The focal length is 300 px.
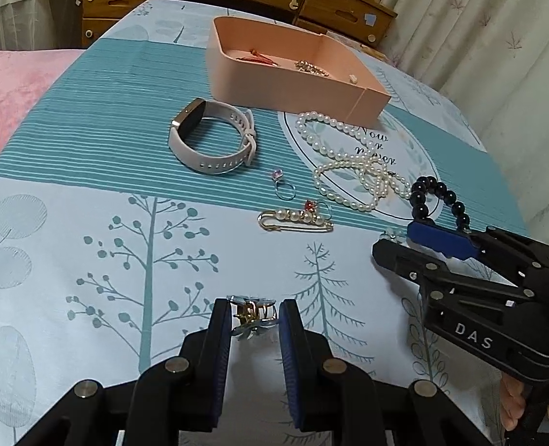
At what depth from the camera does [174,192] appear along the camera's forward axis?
0.591 feet

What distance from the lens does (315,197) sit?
0.219 m

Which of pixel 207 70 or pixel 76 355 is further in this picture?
pixel 207 70

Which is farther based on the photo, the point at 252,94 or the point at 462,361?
the point at 252,94

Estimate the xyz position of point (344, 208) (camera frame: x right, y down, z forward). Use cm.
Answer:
(5.3, -1.1, 22.4)

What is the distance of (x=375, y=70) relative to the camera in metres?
0.451

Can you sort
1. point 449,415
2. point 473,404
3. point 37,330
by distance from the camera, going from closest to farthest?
1. point 449,415
2. point 37,330
3. point 473,404

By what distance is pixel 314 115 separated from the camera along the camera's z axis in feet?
0.903

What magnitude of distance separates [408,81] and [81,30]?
3.899 feet

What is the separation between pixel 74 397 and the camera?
0.055m

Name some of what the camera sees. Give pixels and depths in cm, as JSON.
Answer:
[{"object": "small blue flower earring", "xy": [251, 317], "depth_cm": 13.2}, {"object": "patterned cloth", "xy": [57, 244], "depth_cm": 13.5}]

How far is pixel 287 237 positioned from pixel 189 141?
0.101m

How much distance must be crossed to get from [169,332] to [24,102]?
0.462m

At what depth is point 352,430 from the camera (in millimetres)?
54

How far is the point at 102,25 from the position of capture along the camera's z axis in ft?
2.742

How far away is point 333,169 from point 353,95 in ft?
0.286

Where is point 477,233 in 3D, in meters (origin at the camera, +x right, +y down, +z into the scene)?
(0.148, 0.006, 0.180)

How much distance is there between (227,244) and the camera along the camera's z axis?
0.173m
